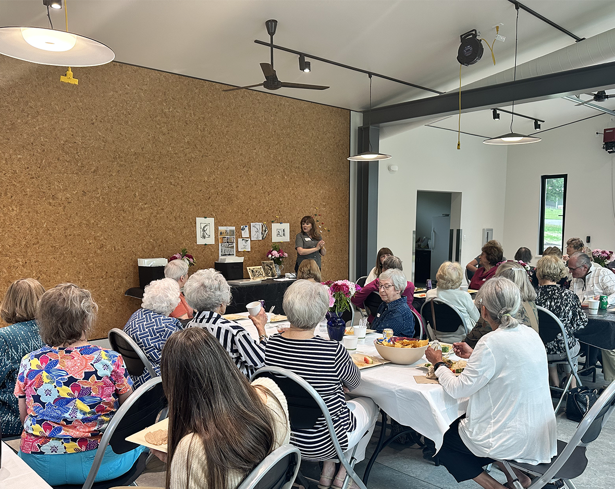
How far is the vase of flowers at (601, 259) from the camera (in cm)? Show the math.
Edges: (592, 256), (613, 256)
Actual size ≈ 24.0 cm
Size in the image = 613 − 592 = 21 px
Focal length ≈ 480 px
Distance = focal length × actual size / size in the image = 480 × 24.0 / 21 = 548.6 cm
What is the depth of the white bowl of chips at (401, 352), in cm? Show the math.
Edges: (373, 341), (427, 346)
Actual size ≈ 29.5 cm
Size in the image = √((427 − 373)² + (346 − 341)²) = 54 px
Distance = focal length × actual size / size in the image = 480 × 29.5 / 54 = 262.2 cm
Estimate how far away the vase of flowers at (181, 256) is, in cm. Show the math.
Edges: (168, 258), (195, 263)
Actual size ≈ 33.9 cm
Size in the image = √((195 − 168)² + (263 − 258)²) = 27 px
Distance = focal length × actual size / size in the image = 480 × 33.9 / 27 = 602.7 cm
